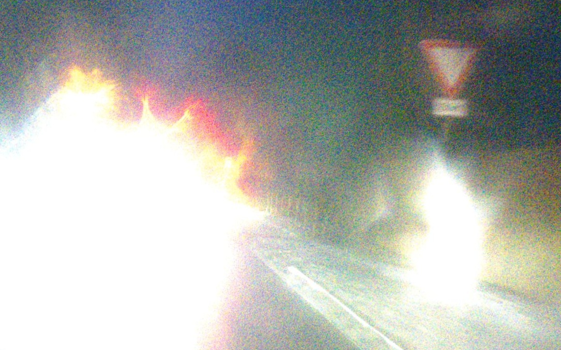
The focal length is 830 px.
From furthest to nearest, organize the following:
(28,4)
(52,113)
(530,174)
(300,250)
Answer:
(52,113)
(28,4)
(300,250)
(530,174)

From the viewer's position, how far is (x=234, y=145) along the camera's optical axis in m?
55.4

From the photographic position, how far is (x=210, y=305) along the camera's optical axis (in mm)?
10467

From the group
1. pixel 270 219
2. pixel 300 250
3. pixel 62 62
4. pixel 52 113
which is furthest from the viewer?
pixel 52 113

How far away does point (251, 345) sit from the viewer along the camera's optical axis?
7.97 m

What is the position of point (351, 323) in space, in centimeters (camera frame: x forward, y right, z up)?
(919, 77, -155)

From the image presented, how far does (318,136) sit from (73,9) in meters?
15.3

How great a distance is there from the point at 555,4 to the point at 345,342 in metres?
12.6

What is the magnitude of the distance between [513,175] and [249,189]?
43.5 m

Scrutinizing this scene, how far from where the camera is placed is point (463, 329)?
28.0 feet

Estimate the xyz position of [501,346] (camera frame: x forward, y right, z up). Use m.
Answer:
(7.68, 1.97, -1.47)

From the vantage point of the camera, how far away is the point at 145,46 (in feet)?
188

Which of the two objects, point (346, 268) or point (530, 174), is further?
point (346, 268)

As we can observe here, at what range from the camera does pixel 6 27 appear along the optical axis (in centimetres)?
3635

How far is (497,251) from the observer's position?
1291 centimetres

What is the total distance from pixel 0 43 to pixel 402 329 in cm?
2867

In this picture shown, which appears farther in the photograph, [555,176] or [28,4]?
[28,4]

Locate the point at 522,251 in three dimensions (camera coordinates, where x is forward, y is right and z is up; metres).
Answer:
(11.96, 3.35, -1.01)

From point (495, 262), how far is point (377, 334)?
16.4ft

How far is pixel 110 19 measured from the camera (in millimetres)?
40574

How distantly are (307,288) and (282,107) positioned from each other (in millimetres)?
29138

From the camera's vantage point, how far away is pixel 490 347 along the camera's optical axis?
8000 mm

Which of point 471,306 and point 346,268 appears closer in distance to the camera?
point 471,306
